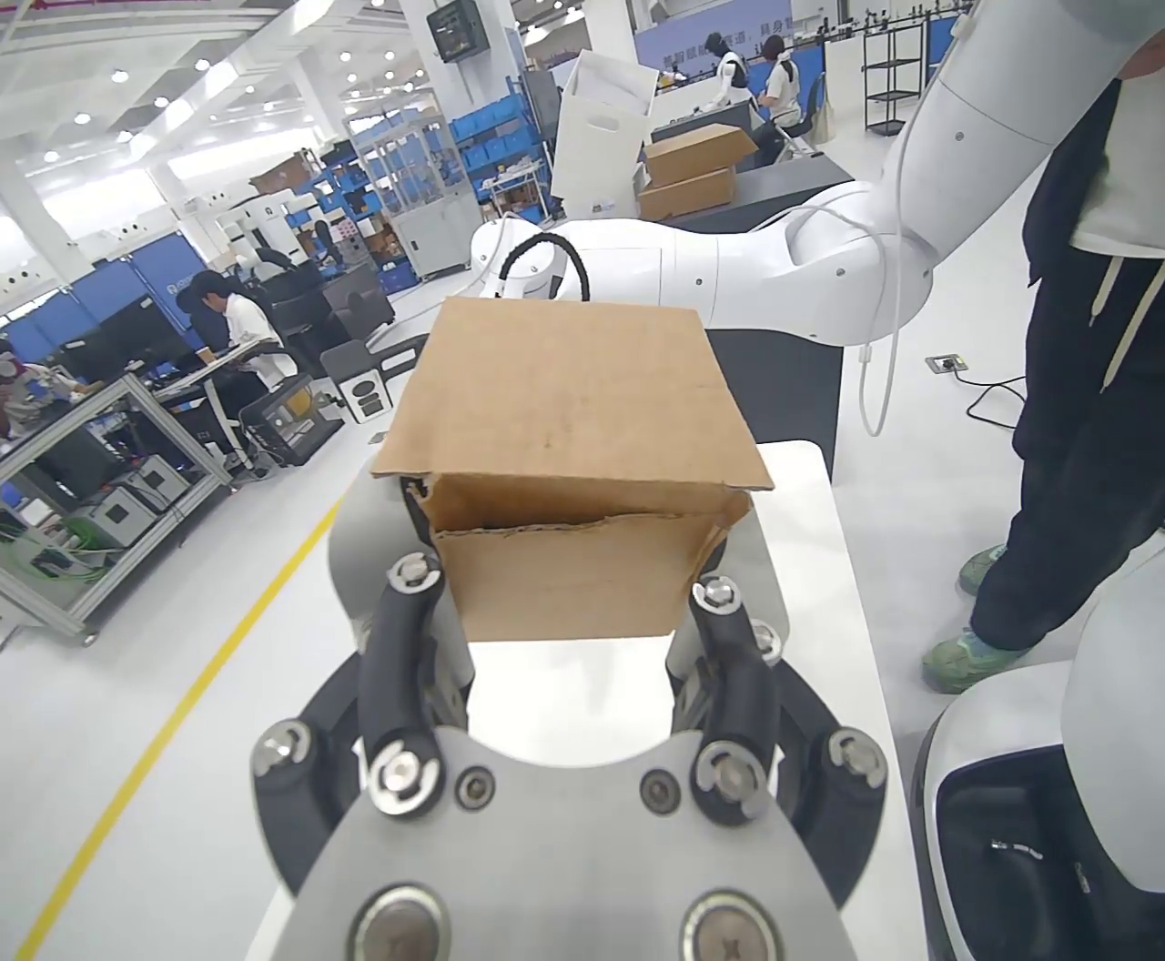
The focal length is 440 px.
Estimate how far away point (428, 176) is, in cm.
542.6
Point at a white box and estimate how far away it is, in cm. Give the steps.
Pixel: (604, 118)
Edge pixels: (592, 207), (613, 58)
Size in the image = √((613 − 592)² + (207 − 58)²) = 150 px
True size ≈ 35.5 cm
Depth = focal length × true size ÷ size in the image = 440 × 35.5 ÷ 150 = 104.1 cm
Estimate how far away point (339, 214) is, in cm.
580.5
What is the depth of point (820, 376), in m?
1.158
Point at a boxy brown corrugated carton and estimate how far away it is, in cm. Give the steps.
Pixel: (584, 451)
Edge pixels: (373, 466), (768, 476)
Size in the image = √((768 − 373)² + (476 − 466)²) = 395 px
True size ≈ 8.5 cm
Depth = focal length × true size ÷ size in the image = 440 × 8.5 ÷ 395 = 9.5 cm
